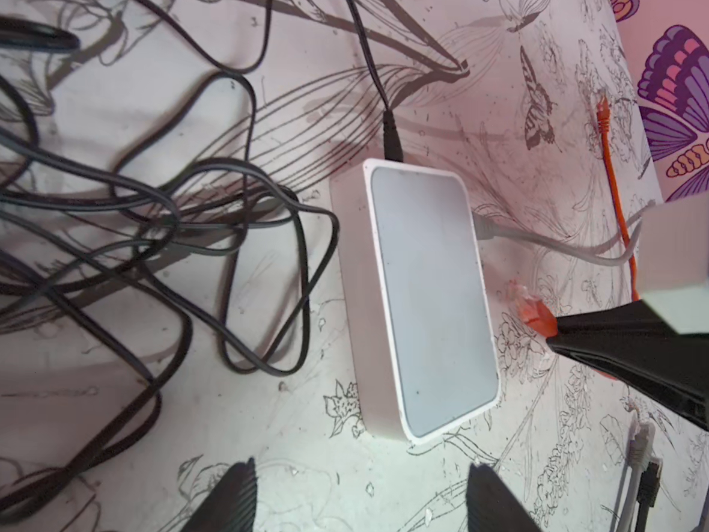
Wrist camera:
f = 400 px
depth to the table at [337, 528] (centimetres) = 14.8
true distance the table at [337, 528] to pixel [572, 294] (centimetres) = 24.9
distance from camera to pixel [173, 8] (centimetres) = 13.9
nearest to cam (pixel [613, 55]|pixel [572, 294]) = pixel [572, 294]
